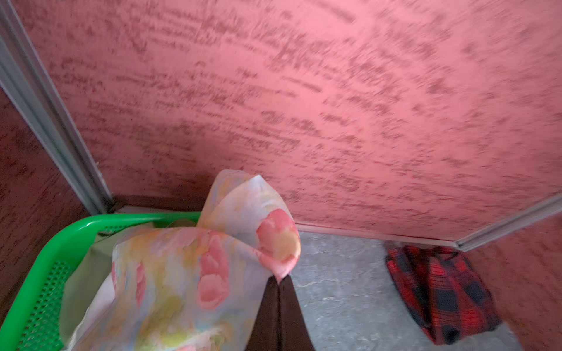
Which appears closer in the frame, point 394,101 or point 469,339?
point 394,101

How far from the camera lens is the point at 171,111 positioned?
0.32 m

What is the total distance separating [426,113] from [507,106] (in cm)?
13.3

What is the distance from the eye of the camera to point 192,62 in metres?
0.27

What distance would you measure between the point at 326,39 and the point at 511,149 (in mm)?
470

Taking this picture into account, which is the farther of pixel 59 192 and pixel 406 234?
pixel 406 234

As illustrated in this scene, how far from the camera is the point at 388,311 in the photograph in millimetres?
518

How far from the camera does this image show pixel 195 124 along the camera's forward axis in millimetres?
339

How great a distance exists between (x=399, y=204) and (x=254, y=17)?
0.55m

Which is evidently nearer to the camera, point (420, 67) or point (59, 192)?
point (420, 67)

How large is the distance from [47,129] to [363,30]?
474 millimetres

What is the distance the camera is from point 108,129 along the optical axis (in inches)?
13.46

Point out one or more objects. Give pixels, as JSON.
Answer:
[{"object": "floral skirt", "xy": [170, 273]}]

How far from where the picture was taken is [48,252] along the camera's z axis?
0.31 m

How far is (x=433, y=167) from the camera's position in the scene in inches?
17.42

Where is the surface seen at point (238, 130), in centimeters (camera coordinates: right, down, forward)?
(-7.2, -7.3, 35.1)

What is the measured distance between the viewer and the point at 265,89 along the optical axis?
0.978 feet

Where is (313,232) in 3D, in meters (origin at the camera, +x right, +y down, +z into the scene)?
(0.105, 0.165, 0.595)
